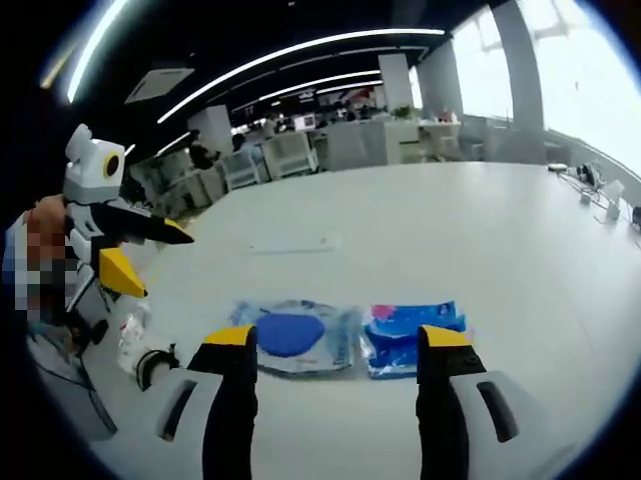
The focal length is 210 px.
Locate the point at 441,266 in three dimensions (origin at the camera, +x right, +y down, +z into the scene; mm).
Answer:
(197, 59, 344)

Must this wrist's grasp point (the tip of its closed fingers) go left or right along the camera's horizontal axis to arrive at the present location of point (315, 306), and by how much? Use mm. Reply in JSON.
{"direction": "left", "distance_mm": 36}

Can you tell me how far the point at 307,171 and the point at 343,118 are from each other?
10.852 ft

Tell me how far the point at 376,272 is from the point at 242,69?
4.41m

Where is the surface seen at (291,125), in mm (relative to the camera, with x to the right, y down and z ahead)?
(-656, -1790, 3144)

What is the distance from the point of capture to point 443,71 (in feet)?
10.46

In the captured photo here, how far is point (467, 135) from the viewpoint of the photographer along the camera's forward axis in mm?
2130

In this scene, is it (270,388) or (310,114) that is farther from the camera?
(310,114)

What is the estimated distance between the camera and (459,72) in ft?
8.56

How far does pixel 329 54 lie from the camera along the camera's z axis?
141.73 inches

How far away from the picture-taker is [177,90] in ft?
8.87

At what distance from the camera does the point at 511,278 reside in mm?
268

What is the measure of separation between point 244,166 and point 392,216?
277.3cm

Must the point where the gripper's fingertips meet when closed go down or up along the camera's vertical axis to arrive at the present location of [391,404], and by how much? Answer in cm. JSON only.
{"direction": "down", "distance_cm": 13.9}

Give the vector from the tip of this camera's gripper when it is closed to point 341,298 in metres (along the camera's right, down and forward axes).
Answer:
(0.004, 0.051, 0.209)

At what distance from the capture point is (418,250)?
39.6 cm

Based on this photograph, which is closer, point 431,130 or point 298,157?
point 298,157

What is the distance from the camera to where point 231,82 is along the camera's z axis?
376.3 centimetres

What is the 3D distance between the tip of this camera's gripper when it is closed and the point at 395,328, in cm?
15.6

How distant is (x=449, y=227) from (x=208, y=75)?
15.491ft

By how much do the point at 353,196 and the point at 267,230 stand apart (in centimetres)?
29.0

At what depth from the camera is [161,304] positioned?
1.268 feet

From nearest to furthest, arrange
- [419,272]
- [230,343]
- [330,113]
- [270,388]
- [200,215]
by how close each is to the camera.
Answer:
[230,343], [270,388], [419,272], [200,215], [330,113]

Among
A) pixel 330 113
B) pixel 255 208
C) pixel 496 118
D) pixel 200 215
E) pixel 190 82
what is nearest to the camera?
pixel 255 208

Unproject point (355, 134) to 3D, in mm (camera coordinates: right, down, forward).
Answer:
(173, -736, 1447)

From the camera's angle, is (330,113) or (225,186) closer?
(225,186)

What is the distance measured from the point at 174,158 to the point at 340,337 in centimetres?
584.1
